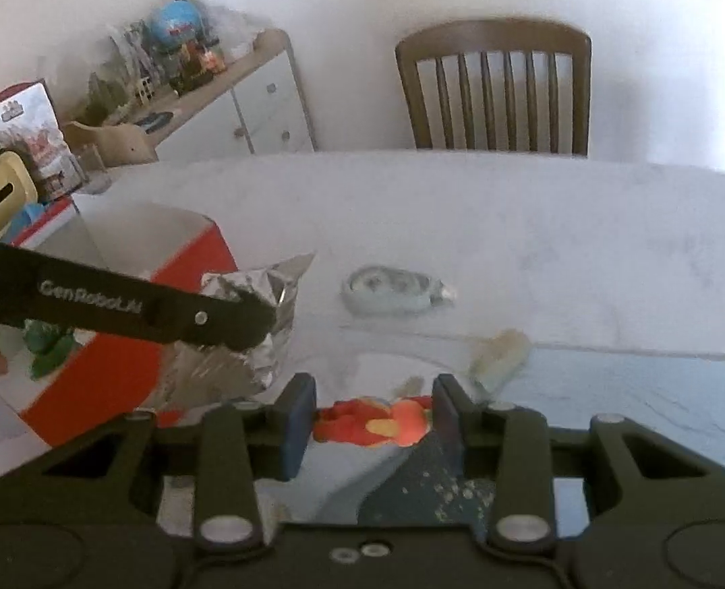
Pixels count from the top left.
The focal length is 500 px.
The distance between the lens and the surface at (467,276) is 0.388 meters.
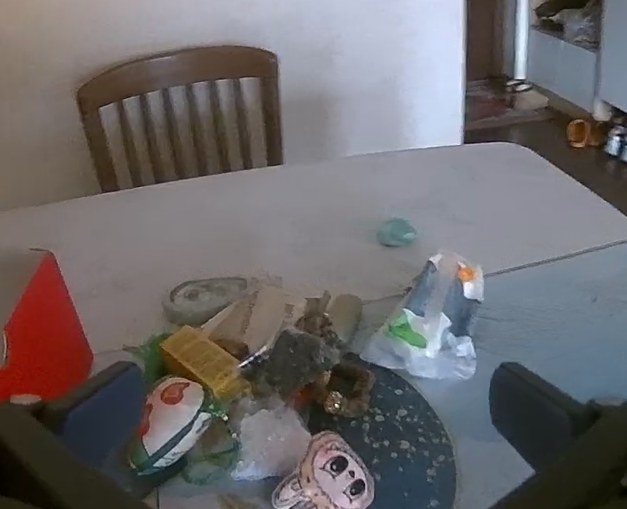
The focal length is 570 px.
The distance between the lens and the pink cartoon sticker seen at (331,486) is 0.299 meters.
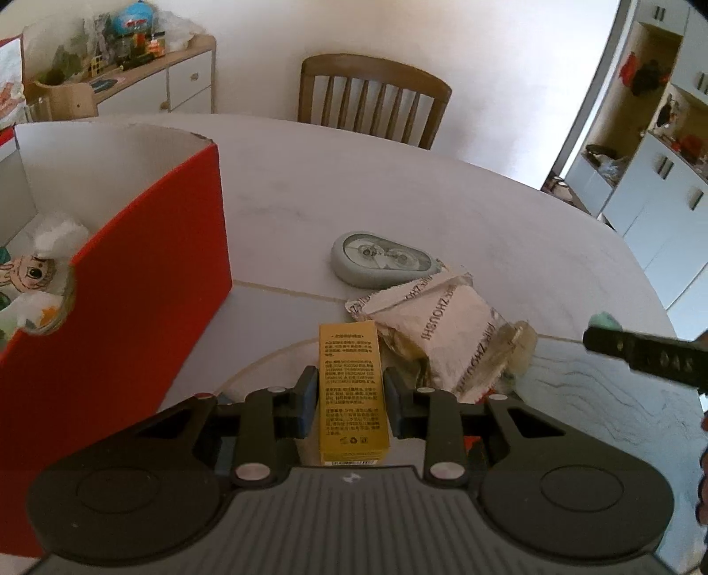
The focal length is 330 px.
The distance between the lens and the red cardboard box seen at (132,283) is 0.107 meters.
